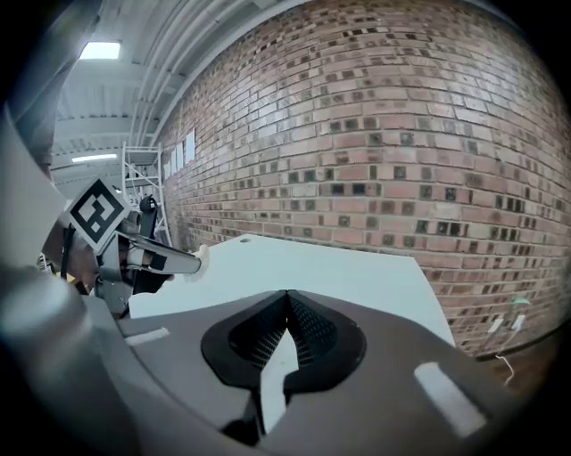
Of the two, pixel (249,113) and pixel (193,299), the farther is pixel (249,113).
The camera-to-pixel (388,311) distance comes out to 19.5 centimetres.
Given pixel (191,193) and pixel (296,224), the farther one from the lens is pixel (191,193).
